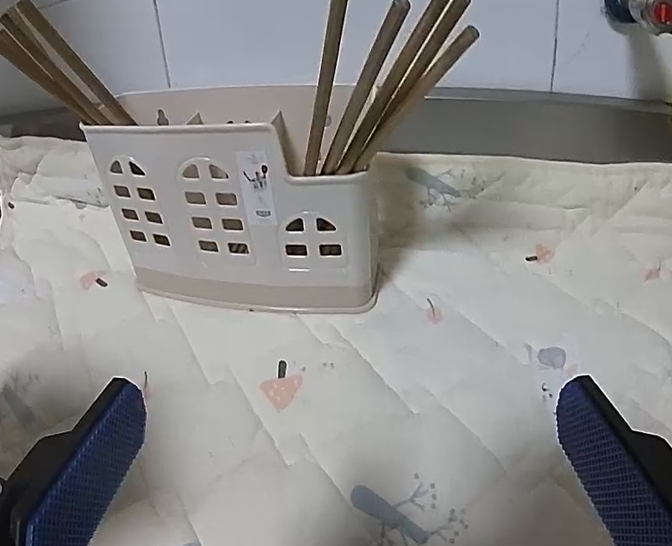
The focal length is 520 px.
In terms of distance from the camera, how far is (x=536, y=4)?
1.100 ft

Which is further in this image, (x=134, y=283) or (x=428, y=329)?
(x=134, y=283)

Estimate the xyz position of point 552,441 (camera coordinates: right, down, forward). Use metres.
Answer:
(0.120, 0.096, 0.260)

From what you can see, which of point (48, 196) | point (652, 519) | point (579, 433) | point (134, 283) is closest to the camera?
point (652, 519)

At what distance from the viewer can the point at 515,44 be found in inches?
14.12

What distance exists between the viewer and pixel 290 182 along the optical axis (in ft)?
0.974

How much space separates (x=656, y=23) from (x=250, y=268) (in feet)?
1.062

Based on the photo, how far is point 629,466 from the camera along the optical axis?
76 millimetres

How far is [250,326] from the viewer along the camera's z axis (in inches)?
13.90

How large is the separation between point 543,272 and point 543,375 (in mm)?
104

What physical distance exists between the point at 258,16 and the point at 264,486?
34.1cm

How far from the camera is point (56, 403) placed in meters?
0.302

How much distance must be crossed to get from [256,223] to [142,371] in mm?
126

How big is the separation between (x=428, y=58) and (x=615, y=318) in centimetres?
22.5

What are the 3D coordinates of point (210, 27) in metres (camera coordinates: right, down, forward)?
(-0.106, -0.203, 0.386)

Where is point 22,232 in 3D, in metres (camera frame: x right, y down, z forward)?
(-0.315, -0.036, 0.448)

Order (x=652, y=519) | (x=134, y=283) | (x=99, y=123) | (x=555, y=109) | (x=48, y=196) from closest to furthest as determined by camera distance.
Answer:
1. (x=652, y=519)
2. (x=99, y=123)
3. (x=555, y=109)
4. (x=134, y=283)
5. (x=48, y=196)

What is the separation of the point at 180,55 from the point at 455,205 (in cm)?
26.7

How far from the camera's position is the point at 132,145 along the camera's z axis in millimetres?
302

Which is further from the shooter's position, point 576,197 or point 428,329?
point 576,197

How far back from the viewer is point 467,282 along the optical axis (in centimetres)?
37.3

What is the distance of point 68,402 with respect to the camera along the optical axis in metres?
0.302

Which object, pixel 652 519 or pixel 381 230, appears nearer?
pixel 652 519
